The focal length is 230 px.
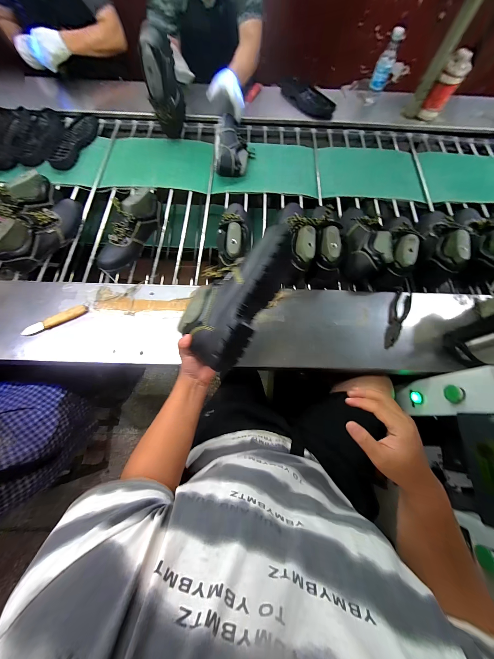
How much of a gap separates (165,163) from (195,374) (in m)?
0.953

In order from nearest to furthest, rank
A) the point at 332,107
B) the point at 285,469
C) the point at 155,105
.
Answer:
the point at 285,469
the point at 155,105
the point at 332,107

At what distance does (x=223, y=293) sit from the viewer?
0.409 metres

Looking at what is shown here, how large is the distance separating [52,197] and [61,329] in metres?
0.513

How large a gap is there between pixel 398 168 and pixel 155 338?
46.80 inches

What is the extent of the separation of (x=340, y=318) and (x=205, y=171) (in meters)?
0.802

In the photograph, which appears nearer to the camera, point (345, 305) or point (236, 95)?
point (345, 305)

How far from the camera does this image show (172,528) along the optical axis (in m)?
0.205

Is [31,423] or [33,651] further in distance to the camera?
[31,423]

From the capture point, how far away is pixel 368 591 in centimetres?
20.0

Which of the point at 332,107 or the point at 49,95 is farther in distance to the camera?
the point at 49,95

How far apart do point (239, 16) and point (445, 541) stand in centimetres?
176.6

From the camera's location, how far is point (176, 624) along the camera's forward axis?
0.485 feet

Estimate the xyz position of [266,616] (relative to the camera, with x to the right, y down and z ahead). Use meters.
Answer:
(0.013, 0.199, 0.161)

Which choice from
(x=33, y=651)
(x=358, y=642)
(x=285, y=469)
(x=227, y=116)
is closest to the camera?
(x=33, y=651)

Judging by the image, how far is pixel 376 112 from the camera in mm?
1161

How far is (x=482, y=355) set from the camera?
59.1 centimetres

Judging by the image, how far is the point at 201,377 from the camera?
0.465 meters

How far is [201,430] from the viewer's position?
1.908 feet

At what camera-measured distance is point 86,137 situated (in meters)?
1.005

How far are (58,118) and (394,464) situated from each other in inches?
66.82

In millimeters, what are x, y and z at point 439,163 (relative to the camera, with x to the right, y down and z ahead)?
(946, -814, 1141)

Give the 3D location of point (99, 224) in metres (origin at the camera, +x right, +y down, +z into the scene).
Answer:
(-0.534, -0.377, 0.837)
